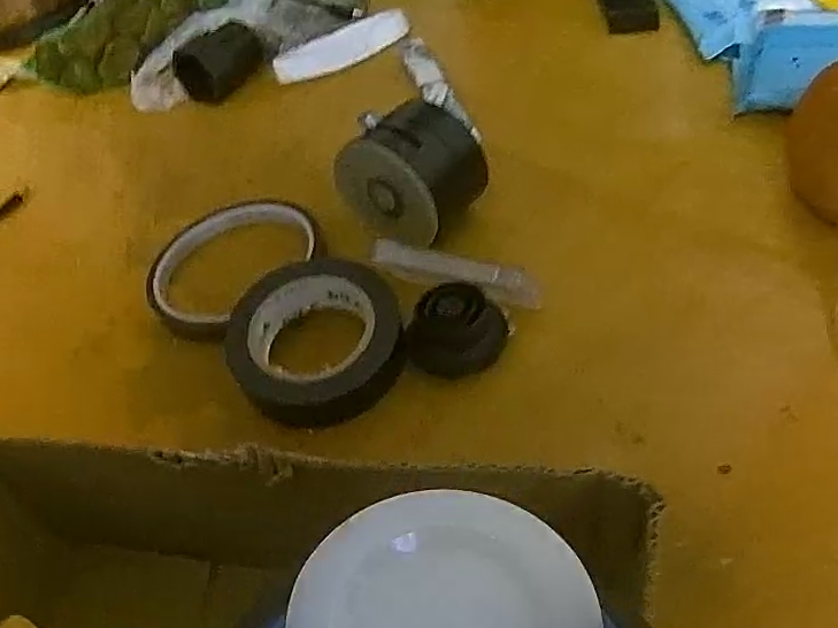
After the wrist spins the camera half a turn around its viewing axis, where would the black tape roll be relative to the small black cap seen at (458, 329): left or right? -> Right.
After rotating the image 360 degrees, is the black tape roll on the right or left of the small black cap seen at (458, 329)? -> Left.
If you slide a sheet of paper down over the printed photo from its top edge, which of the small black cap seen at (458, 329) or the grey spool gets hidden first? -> The grey spool.
